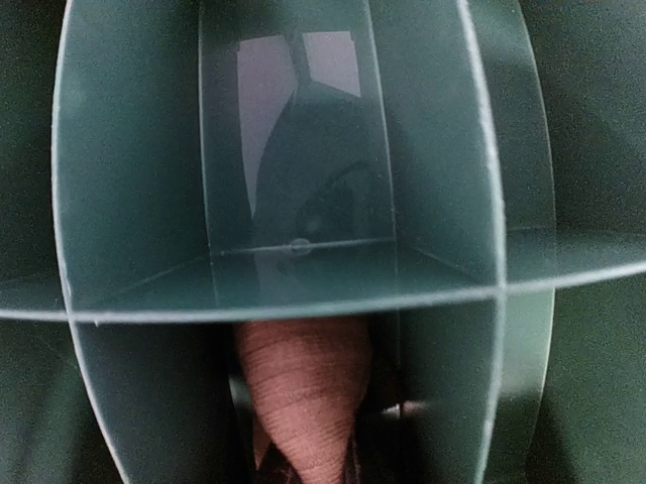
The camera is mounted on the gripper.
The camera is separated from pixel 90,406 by 104 millimetres.
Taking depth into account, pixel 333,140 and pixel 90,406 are 132 millimetres apart.
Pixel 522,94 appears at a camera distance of 98 millimetres.
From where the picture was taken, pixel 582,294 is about 88 millimetres away.
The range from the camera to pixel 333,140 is 103 millimetres.
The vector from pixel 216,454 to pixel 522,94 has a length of 153 millimetres.
